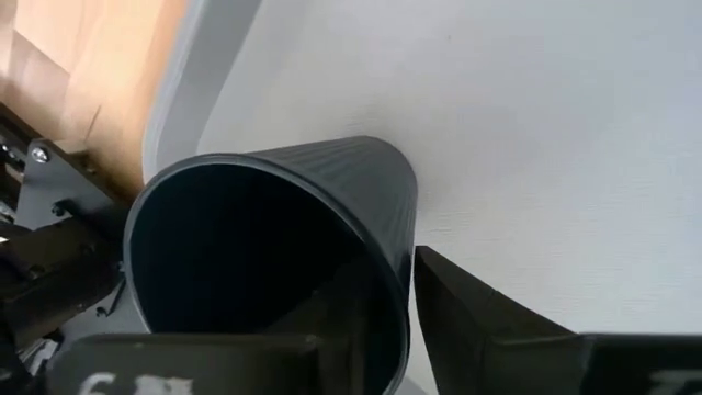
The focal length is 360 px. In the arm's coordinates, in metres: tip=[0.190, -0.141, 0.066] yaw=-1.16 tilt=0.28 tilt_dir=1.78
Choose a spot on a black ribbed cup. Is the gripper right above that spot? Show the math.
Black ribbed cup: at (249, 223)
Spot straight below the gripper: (387, 262)
Offset right in the image ~ -0.054 m
Offset up in the image ~ 0.005 m
Image right, in the arm's axes = (cos(yaw), sin(yaw)) = (cos(-1.16), sin(-1.16)) = (0.399, -0.917)
Image up, in the arm's axes = (-sin(yaw), cos(yaw)) = (0.917, 0.399)
Move = offset right * image right + offset up * image up = -0.054 * (0.399, -0.917) + 0.005 * (0.917, 0.399) = (-0.017, 0.052) m
New position = tip + move = (0.190, -0.141) + (-0.017, 0.052) = (0.173, -0.089) m
Distance to move = sqrt((-0.017)**2 + 0.052**2) = 0.055 m
Lined up (within 0.02 m)? 0.055 >= 0.02, so no
